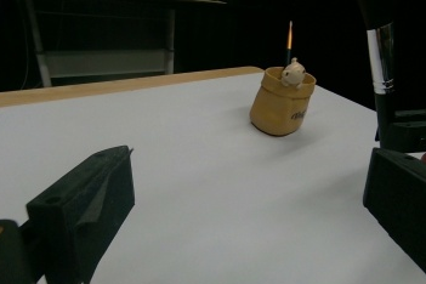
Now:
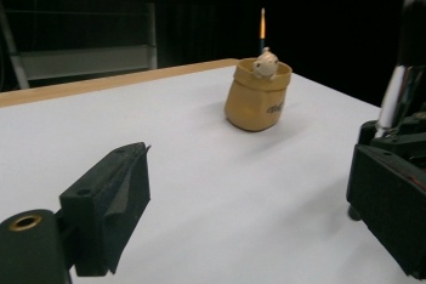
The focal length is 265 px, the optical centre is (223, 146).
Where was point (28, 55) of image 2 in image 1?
[53, 54]
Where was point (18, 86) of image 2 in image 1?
[41, 84]
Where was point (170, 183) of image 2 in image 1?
[202, 179]
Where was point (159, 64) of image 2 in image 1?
[175, 69]
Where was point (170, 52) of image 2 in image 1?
[187, 57]
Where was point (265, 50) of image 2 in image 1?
[293, 60]
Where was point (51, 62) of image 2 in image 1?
[73, 62]
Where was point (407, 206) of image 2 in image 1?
on the gripper
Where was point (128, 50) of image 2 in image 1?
[146, 53]
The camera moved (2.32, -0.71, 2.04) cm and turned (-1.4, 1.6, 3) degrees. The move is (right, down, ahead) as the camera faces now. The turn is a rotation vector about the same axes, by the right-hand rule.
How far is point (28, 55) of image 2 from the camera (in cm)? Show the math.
Match in image 1: (53, 54)
Lens distortion: small
Corrected for the turn = (53, 54) rotated by (1.4, -1.6, -3) degrees = (36, 54)
Disparity in x = 36 - 28 = 8 px, too small to triangulate
Depth by eye ≈ 139.9 cm
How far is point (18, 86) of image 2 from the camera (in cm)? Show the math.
Match in image 1: (41, 84)
Lens distortion: small
Corrected for the turn = (41, 84) rotated by (1.4, -1.6, -3) degrees = (26, 86)
Disparity in x = 26 - 18 = 8 px, too small to triangulate
Depth by eye ≈ 140.9 cm
